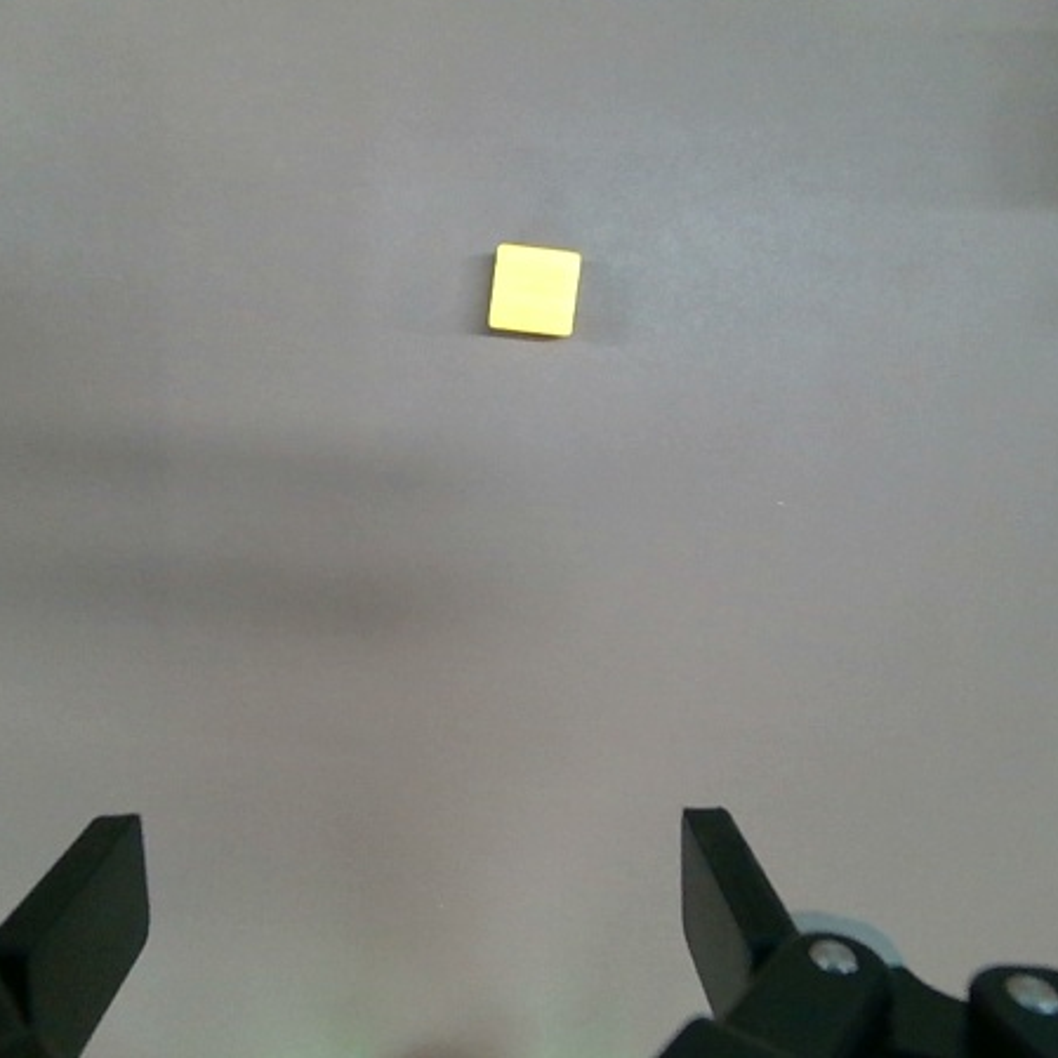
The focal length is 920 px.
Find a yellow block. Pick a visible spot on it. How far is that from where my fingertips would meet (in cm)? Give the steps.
Where the fingertips would meet: pixel (414, 828), depth ≈ 16.4 cm
Yellow block: pixel (538, 291), depth ≈ 54.1 cm
Ahead = object depth - fingertip depth = 54.1 - 16.4 = 37.7 cm
Right of the fingertips ≈ 4.9 cm
Down from the fingertips ≈ -18.2 cm
Distance = sqrt(ahead^2 + right^2 + down^2) = sqrt(37.7^2 + 4.9^2 + (-18.2)^2) = 42.1 cm
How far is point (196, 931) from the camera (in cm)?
67.9
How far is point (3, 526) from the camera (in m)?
0.631
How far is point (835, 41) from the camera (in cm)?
55.0
